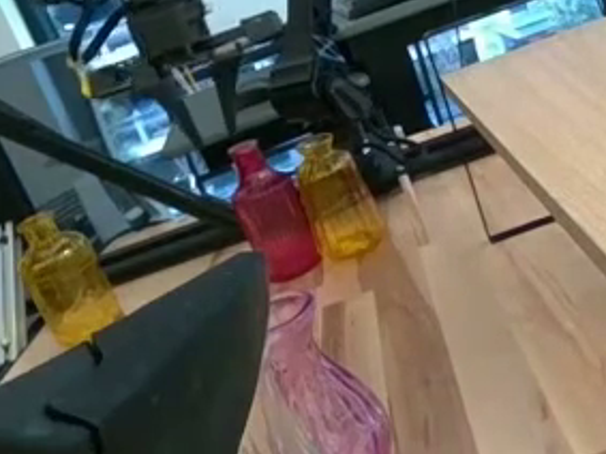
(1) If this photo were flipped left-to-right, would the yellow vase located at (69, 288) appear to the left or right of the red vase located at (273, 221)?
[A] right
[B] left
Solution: [A]
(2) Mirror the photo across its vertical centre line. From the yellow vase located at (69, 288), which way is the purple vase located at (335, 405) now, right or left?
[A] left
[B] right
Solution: [A]
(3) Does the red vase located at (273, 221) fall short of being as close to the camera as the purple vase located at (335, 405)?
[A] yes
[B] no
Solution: [A]
